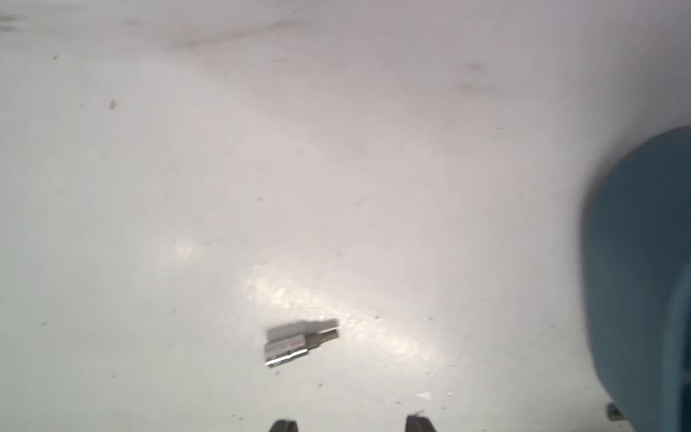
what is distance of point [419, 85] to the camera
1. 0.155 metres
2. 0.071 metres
1.
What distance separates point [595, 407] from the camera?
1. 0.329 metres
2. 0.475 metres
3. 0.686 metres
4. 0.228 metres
4.
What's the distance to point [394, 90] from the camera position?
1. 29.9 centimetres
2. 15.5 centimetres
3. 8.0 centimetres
2.
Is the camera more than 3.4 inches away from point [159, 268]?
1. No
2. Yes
2.
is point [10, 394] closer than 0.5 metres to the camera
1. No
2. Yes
2.
